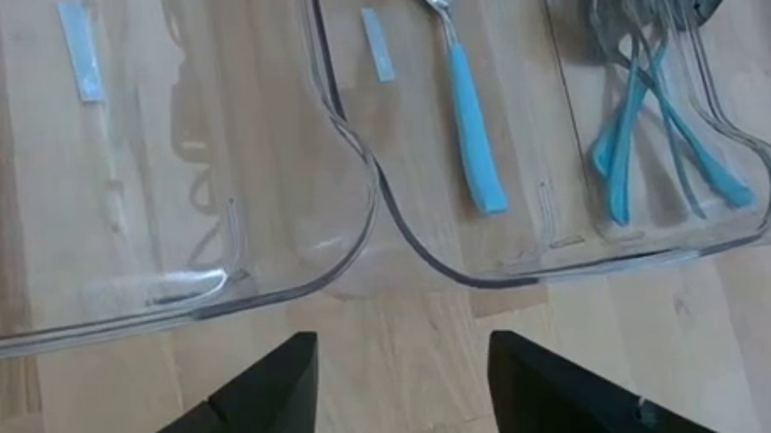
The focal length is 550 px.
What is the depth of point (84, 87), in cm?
21.5
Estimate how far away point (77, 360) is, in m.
0.197
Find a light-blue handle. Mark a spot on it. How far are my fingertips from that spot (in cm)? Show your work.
Where the fingertips would meet: at (404, 350), depth ≈ 10.9 cm
Light-blue handle: at (479, 170), depth ≈ 27.9 cm
Forward = object depth - fingertip depth = 27.9 - 10.9 = 17.0 cm
Right of the fingertips ≈ 5.5 cm
Down from the fingertips ≈ -6.2 cm
Straight-line distance = sqrt(forward^2 + right^2 + down^2) = sqrt(17.0^2 + 5.5^2 + (-6.2)^2) = 18.9 cm
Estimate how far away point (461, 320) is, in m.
0.261
